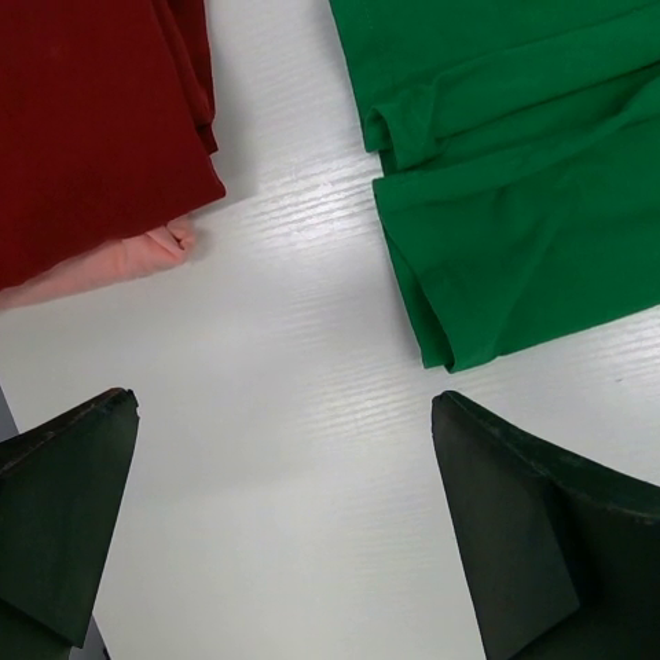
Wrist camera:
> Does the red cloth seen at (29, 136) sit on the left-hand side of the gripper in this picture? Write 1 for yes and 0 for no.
1
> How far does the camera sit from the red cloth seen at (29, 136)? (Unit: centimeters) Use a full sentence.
In camera coordinates, the red cloth seen at (29, 136) has a depth of 23.8 centimetres.
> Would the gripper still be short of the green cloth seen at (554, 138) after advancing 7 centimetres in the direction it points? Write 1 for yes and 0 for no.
1
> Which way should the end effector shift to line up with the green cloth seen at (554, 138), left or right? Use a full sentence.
The green cloth seen at (554, 138) lies to the gripper's right.
